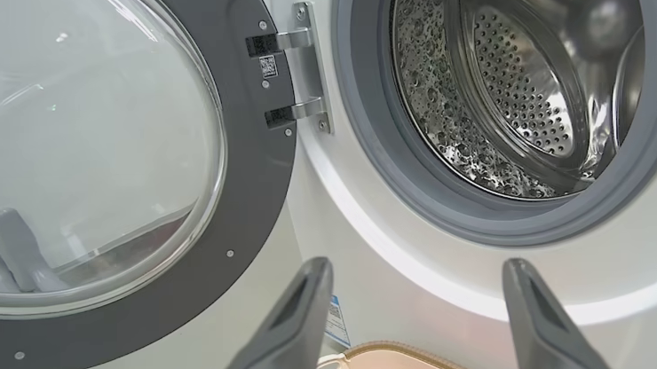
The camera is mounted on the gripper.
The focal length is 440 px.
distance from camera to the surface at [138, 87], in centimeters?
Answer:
38.4 cm.
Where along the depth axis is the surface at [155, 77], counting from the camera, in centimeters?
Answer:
38.9 cm.
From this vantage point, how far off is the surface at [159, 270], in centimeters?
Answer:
42.1 cm.
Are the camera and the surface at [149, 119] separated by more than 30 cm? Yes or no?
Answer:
Yes.
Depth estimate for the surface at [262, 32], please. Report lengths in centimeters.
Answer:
44.5 cm.
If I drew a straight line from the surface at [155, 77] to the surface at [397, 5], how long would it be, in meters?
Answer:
0.246 m.
